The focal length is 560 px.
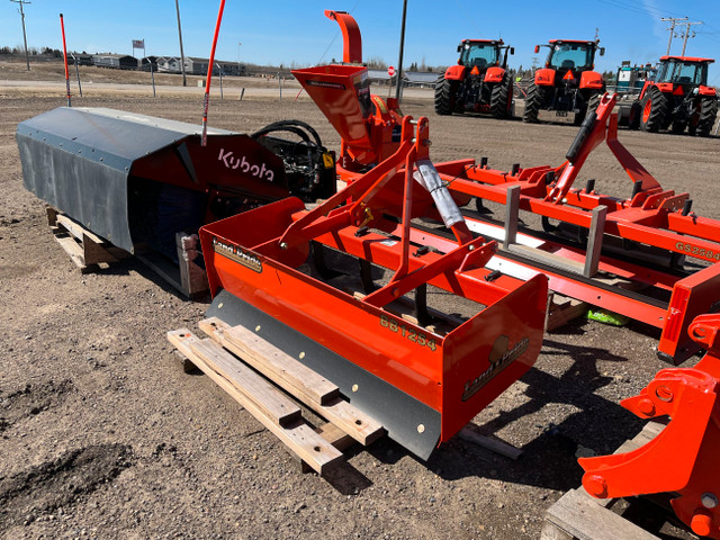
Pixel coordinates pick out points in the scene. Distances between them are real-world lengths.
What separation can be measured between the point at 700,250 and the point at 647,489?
2554mm

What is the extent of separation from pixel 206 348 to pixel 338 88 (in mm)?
3565

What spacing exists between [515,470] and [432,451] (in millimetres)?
522

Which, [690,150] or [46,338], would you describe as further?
[690,150]

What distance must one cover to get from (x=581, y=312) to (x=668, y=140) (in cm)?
1402

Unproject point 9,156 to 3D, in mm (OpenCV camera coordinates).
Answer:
(-6152, -1985, 9875)

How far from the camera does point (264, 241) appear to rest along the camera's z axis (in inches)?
174

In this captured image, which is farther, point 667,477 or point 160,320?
point 160,320

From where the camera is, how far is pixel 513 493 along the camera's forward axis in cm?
277

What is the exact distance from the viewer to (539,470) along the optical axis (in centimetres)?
292

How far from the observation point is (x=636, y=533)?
2188 millimetres

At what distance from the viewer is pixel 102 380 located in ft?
11.7

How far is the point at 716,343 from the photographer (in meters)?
1.94

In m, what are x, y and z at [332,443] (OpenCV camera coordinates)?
(-0.14, 0.91, 2.94)

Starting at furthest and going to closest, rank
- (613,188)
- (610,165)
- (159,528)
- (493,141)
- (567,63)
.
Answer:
(567,63) → (493,141) → (610,165) → (613,188) → (159,528)

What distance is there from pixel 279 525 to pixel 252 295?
5.38ft

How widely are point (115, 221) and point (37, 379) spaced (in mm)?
1494

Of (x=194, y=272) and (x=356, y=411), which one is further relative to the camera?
(x=194, y=272)

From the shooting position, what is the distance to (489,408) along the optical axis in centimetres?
342

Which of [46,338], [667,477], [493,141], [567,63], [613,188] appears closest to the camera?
[667,477]

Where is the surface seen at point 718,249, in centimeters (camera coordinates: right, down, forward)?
(253, -15, 398)

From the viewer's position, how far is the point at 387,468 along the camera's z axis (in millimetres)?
2910

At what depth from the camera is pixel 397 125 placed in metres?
7.09
